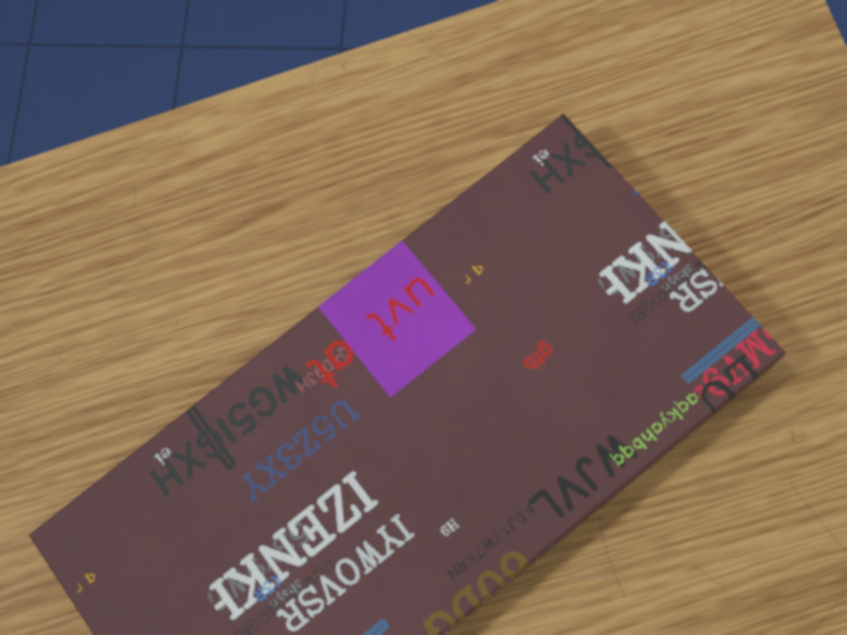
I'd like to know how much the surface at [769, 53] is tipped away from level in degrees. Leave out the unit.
0

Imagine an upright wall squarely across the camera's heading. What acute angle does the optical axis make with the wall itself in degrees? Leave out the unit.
16

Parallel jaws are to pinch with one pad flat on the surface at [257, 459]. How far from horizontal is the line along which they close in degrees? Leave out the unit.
90

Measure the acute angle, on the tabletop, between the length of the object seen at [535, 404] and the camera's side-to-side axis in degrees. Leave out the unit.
38

